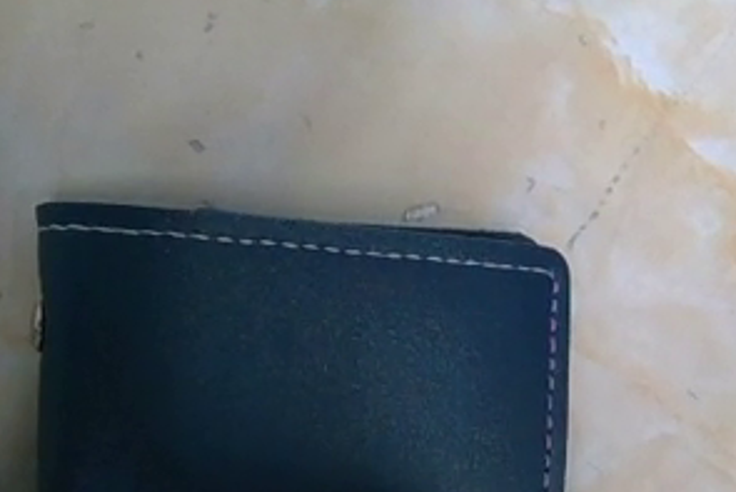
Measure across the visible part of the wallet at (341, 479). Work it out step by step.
True size: about 7.4 cm
Endpoints: (38, 479), (562, 479)
Size in pixels = 562 - 38 = 524 px
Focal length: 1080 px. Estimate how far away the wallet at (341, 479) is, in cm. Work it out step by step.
Distance = focal length * true size / size in pixels = 1080 * 7.4 / 524 = 15.3 cm
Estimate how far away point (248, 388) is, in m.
0.146
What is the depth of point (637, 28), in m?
0.180
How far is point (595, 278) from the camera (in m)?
0.180
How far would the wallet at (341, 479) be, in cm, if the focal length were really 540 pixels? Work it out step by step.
Distance = focal length * true size / size in pixels = 540 * 7.4 / 524 = 7.6 cm
